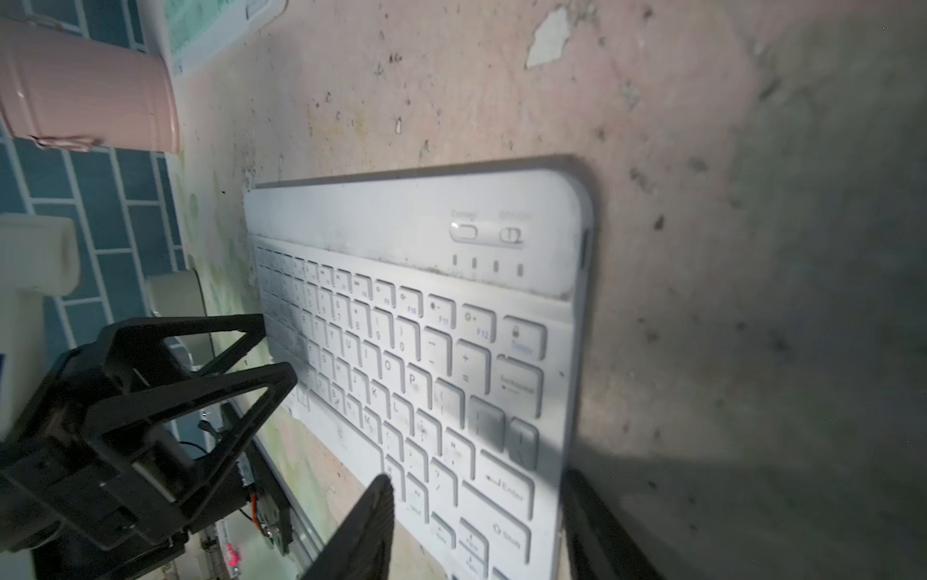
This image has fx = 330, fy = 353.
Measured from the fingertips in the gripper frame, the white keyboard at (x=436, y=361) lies 1.2cm left, 1.5cm up and 3.6cm forward.
